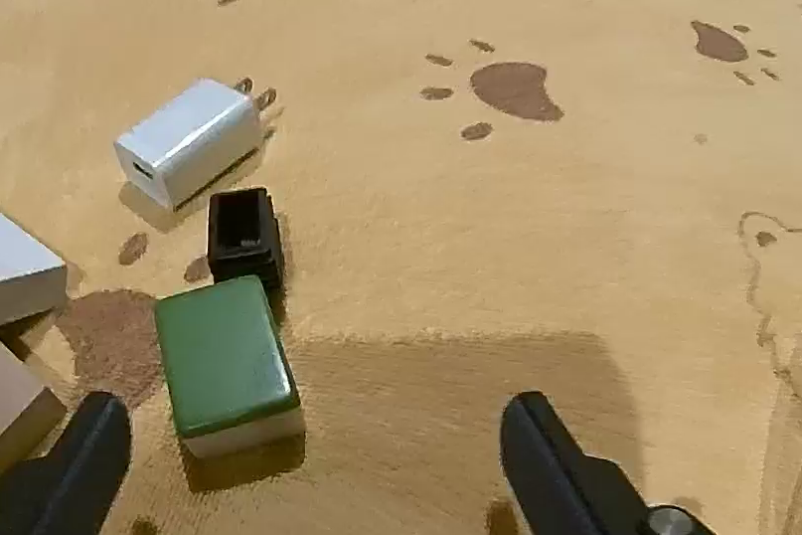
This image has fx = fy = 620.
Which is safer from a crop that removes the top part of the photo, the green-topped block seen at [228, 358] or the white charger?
the green-topped block

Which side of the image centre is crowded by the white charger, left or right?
left

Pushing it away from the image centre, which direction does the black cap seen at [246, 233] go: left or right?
left

